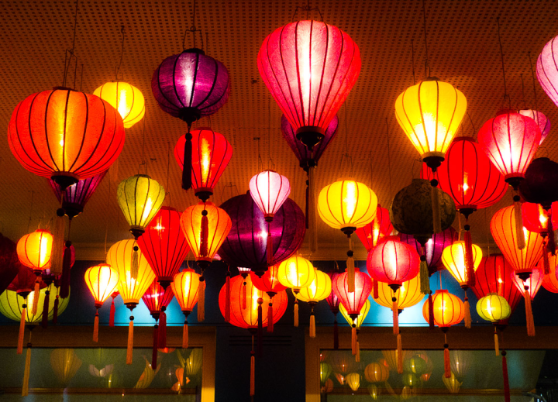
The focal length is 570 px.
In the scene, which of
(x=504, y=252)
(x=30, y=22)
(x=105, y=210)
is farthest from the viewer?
(x=105, y=210)

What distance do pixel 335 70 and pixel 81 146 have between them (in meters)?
1.03

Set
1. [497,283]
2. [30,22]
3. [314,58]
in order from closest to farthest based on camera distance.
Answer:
[314,58], [30,22], [497,283]

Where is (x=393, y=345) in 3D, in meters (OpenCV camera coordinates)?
(1.24, 1.58, 6.24)

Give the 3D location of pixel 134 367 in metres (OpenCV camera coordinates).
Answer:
(-1.57, 1.81, 6.23)

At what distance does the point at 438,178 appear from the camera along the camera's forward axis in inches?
122

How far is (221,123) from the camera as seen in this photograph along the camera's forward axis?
392 centimetres

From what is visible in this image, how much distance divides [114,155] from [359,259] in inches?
167

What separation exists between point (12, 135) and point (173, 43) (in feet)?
3.75

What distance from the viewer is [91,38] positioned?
3.10m

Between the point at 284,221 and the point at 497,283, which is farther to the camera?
the point at 497,283

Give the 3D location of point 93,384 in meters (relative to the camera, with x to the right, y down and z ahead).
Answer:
(-1.99, 1.97, 6.16)

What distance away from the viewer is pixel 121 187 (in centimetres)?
334

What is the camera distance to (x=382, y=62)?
10.7 ft

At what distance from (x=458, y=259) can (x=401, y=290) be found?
2.31 ft

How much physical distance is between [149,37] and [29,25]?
62 cm

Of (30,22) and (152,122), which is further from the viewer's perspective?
(152,122)

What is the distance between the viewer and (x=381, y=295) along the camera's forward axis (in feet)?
14.9

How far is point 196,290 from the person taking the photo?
463cm

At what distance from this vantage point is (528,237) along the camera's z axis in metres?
3.54

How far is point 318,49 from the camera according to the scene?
2.14 m

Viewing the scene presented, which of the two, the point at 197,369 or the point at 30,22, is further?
the point at 197,369

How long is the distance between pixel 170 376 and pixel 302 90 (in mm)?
4802
